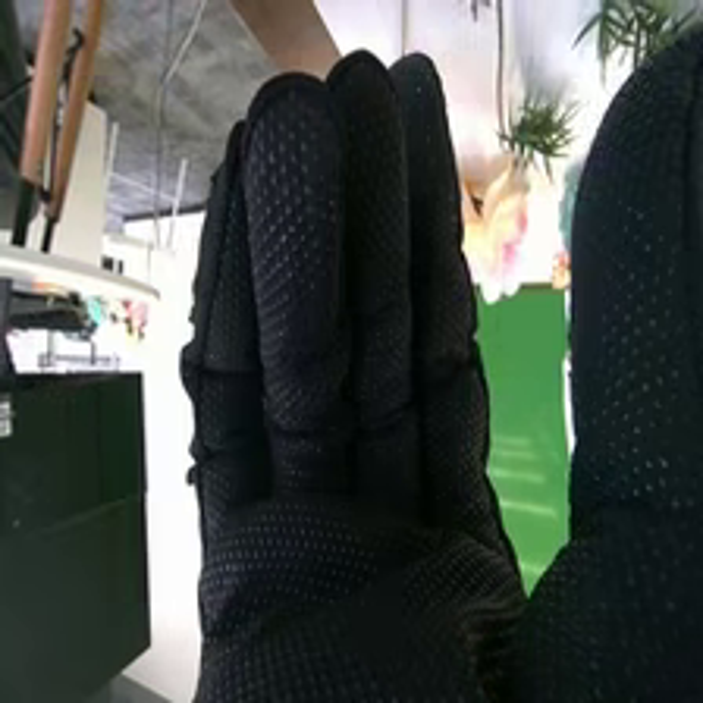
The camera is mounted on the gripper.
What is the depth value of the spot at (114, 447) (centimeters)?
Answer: The depth is 73.8 centimeters.
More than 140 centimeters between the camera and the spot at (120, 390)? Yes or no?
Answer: no
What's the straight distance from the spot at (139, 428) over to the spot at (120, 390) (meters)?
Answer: It's about 0.063 meters.
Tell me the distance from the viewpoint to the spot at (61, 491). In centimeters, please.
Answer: It's roughly 64.5 centimeters from the lens.
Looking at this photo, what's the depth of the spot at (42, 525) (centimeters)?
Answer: Around 61.6 centimeters.
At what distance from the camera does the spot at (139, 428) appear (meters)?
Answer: It's about 0.792 meters away.
